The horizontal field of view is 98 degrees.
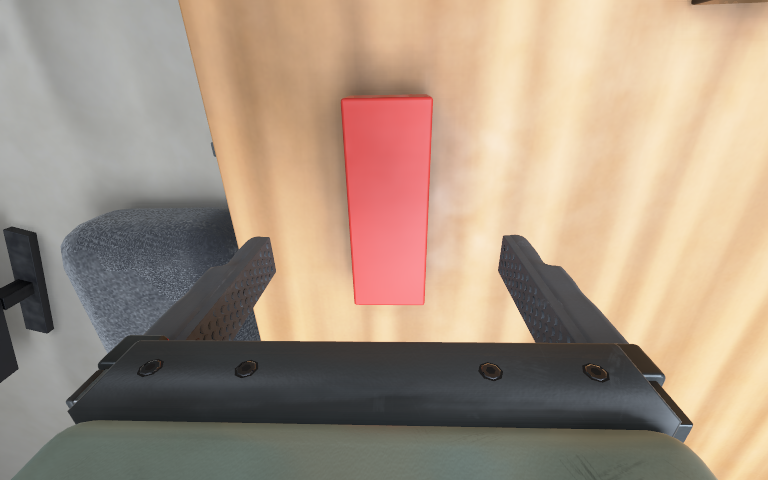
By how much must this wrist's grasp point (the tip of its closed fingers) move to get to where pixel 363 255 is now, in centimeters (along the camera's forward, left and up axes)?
(7.8, 1.5, -0.4)

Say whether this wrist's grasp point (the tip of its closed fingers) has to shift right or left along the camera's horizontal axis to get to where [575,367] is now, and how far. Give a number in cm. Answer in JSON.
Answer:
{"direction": "right", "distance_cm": 3.9}

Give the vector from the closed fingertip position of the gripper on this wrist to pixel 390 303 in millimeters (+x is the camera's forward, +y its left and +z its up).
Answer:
(95, -5, -43)

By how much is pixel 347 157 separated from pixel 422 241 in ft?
0.253

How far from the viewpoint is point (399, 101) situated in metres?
0.196

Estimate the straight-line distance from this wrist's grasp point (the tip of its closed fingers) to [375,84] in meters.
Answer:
0.129

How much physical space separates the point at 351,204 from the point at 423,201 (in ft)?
0.159

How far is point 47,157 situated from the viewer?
1019 mm

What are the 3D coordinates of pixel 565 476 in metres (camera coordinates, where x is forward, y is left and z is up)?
(0.049, -0.027, -0.035)

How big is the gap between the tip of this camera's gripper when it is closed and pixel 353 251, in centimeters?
8.0

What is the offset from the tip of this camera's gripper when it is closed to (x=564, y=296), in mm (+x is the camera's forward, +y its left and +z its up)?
(-53, -59, -12)

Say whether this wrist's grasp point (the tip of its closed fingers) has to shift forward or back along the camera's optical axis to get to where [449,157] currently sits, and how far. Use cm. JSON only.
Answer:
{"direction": "forward", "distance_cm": 8.3}

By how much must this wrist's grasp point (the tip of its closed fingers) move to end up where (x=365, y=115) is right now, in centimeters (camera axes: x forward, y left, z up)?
(3.6, 1.2, 8.1)

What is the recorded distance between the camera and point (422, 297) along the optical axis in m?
0.255

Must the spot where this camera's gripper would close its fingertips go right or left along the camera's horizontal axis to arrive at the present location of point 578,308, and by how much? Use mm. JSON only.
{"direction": "right", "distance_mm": 60}

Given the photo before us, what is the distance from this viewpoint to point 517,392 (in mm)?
63

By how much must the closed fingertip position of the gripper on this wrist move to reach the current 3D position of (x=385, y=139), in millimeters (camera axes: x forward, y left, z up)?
(42, 0, 69)

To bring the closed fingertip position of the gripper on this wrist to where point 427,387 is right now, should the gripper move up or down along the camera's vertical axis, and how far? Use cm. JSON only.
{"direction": "down", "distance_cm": 2.2}

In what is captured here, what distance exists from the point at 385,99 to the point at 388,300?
0.144 m

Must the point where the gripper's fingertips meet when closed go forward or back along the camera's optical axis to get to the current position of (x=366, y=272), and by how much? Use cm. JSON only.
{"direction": "forward", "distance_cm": 8.4}
